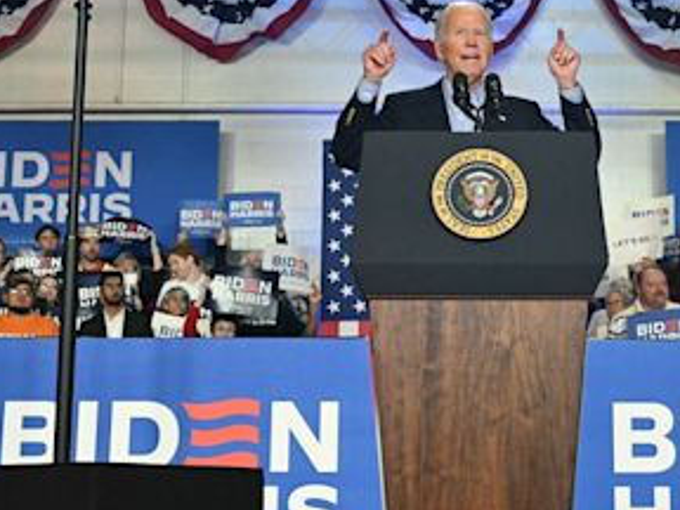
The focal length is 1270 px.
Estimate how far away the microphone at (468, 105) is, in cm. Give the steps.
Opposite edges: (454, 75), (476, 131)
Actual span across the view ≈ 12.7 cm
Span in pixels = sqrt((476 - 454)^2 + (131 - 75)^2) = 60 px
Distance from the camera = focal length * actual span / span in pixels = 1270 * 12.7 / 60 = 268.8 cm
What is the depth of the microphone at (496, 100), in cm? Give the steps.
Opposite edges: (492, 72), (496, 122)
Actual span across the view ≈ 10.1 cm
Span in pixels = sqrt((496 - 492)^2 + (122 - 72)^2) = 50 px
Distance from the camera = focal length * actual span / span in pixels = 1270 * 10.1 / 50 = 256.5 cm
